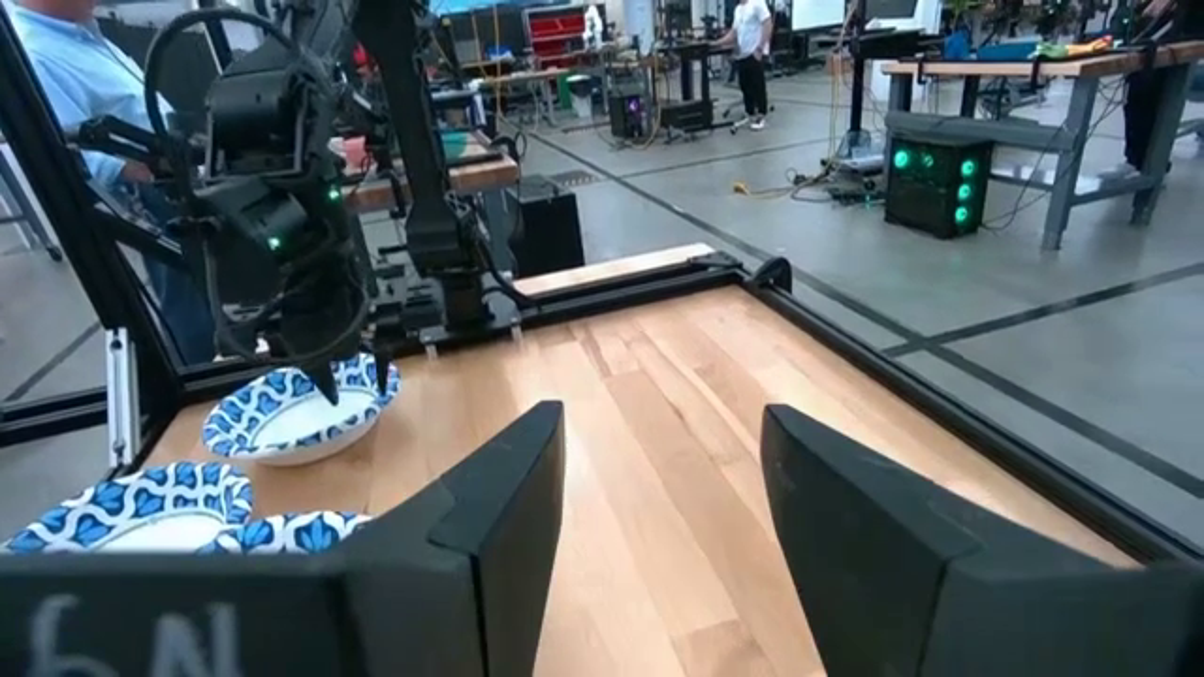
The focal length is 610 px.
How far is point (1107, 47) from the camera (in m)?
2.764
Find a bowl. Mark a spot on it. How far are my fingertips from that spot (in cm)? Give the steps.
Where the fingertips would meet: at (659, 438), depth ≈ 10.9 cm
Bowl: at (273, 425), depth ≈ 63.5 cm
Ahead = object depth - fingertip depth = 63.5 - 10.9 = 52.6 cm
Right of the fingertips ≈ -35.4 cm
Down from the fingertips ≈ 7.7 cm
Distance = √(ahead² + right² + down²) = √(52.6² + (-35.4)² + 7.7²) = 63.9 cm
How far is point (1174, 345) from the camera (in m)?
2.162
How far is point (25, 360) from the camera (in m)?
2.996
